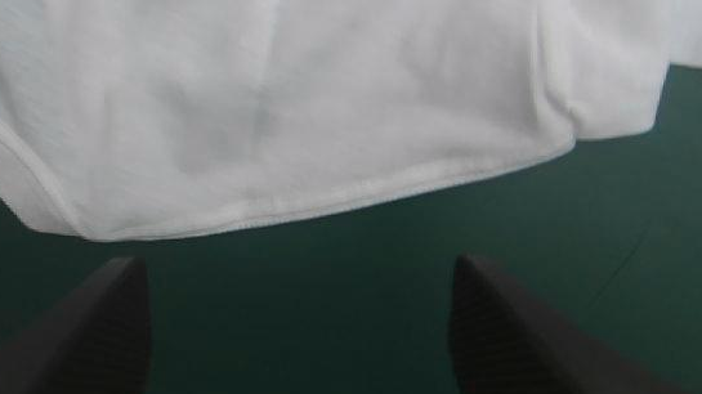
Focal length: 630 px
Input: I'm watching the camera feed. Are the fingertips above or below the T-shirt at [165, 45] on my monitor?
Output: below
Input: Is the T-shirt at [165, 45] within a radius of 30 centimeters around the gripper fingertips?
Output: yes
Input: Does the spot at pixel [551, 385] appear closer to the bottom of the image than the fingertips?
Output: yes
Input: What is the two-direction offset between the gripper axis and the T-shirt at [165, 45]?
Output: left 4.7 centimeters, up 2.1 centimeters
